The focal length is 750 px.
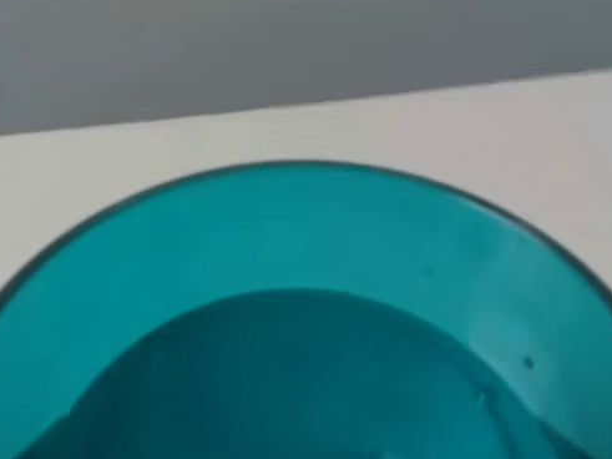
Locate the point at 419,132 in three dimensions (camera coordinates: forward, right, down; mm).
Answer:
(279, 41, -35)

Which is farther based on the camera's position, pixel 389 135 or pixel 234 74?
pixel 234 74

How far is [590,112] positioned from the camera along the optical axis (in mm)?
288

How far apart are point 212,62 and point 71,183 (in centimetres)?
17.1

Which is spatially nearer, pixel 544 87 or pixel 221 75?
pixel 544 87

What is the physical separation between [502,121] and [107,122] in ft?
0.767

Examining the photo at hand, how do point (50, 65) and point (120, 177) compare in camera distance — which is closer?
point (120, 177)

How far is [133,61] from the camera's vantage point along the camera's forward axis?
1.306 ft

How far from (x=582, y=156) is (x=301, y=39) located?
7.16 inches

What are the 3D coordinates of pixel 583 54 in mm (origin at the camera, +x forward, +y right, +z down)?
(442, 157, -99)

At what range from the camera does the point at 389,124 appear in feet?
0.925

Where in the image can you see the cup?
(294, 354)

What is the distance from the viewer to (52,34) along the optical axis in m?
0.378

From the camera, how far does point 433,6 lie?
1.322 feet

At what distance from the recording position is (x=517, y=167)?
0.880 feet

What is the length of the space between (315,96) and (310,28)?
0.046 metres

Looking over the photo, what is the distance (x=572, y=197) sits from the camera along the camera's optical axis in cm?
25.9

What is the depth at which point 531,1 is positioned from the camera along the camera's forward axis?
410 mm
